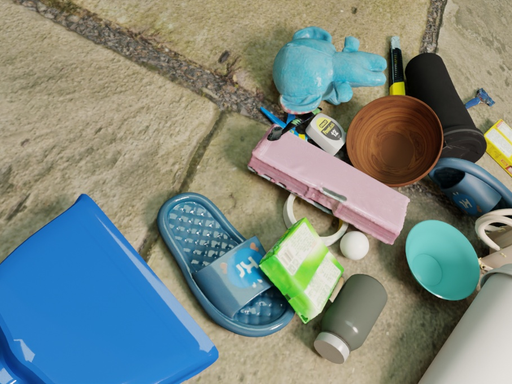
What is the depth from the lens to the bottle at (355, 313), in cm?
64.9
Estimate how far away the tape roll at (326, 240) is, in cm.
73.2
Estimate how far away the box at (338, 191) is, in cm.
73.5
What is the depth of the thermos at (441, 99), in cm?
89.6
